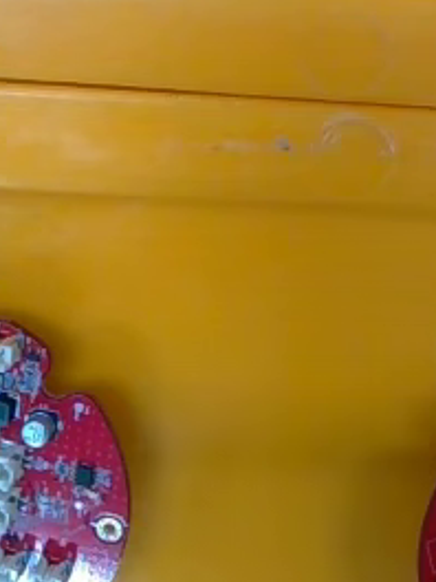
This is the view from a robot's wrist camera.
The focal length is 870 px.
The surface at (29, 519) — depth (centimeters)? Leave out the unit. 20.2
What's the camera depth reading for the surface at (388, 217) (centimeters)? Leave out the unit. 19.5
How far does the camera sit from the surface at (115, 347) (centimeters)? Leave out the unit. 20.3
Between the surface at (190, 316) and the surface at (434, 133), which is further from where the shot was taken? surface at (190, 316)
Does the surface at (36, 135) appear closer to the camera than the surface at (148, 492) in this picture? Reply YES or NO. YES
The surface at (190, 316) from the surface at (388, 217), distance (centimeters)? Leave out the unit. 5.0
